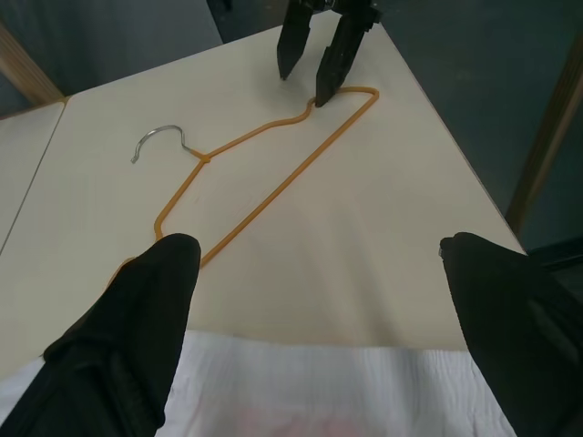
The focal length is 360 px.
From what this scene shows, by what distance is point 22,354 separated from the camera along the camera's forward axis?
23.9 centimetres

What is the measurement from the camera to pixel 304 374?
0.178 metres

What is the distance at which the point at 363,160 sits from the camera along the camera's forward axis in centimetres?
26.5

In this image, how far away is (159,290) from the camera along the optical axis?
75 millimetres

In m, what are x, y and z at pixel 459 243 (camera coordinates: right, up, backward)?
(0.045, -0.006, -0.097)

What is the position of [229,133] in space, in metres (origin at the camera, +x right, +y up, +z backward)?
(-0.056, 0.078, -0.327)

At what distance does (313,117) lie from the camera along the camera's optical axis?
311 mm

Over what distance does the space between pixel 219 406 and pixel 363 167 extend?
178mm

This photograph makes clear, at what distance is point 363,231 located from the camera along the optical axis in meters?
0.227

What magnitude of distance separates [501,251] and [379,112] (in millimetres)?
233

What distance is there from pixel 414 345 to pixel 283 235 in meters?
0.106

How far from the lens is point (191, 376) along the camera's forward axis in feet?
0.613

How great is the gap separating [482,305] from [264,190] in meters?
0.205

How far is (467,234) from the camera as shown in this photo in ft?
0.321

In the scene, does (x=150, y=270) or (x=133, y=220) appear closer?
(x=150, y=270)

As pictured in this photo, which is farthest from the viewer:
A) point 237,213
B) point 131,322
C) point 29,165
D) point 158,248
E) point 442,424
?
point 29,165

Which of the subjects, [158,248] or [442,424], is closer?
[158,248]

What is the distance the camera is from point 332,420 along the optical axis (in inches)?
6.38

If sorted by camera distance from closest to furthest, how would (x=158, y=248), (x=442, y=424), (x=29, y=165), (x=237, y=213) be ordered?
(x=158, y=248) < (x=442, y=424) < (x=237, y=213) < (x=29, y=165)

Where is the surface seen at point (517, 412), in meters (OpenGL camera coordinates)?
(0.044, -0.038, -0.070)

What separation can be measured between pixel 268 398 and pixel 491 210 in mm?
166

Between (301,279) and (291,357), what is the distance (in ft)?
0.153

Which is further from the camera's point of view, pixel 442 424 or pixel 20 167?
pixel 20 167
